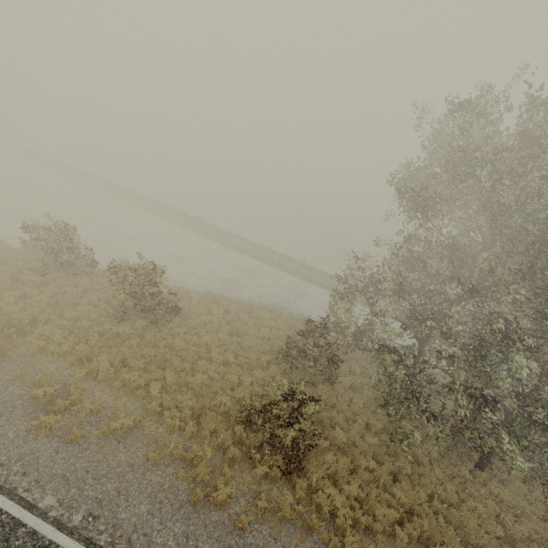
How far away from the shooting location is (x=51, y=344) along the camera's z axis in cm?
1016

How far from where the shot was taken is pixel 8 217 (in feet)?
66.5

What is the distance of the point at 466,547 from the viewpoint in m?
8.89

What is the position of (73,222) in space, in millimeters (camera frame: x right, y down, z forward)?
(-17507, -4517, 23891)

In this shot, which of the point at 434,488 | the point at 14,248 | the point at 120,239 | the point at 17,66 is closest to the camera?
the point at 434,488

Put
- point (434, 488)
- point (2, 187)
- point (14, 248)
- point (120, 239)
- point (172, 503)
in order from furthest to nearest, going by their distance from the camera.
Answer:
point (2, 187) → point (120, 239) → point (14, 248) → point (434, 488) → point (172, 503)

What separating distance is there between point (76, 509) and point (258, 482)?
4.55 meters

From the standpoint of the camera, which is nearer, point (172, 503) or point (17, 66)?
point (172, 503)

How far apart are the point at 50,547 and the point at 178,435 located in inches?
142

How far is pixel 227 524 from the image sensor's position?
276 inches

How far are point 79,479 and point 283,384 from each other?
583 cm

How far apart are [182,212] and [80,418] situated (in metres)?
34.2

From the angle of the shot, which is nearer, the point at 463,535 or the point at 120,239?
the point at 463,535

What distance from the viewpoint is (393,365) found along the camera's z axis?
10.8 m

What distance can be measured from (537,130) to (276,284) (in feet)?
68.4

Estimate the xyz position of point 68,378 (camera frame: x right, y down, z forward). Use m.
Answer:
(-6.79, 3.46, 9.03)

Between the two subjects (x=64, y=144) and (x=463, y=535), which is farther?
(x=64, y=144)

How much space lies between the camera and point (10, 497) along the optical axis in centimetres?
597

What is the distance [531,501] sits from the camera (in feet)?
37.7

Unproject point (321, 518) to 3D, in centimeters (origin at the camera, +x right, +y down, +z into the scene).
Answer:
(137, 703, 788)
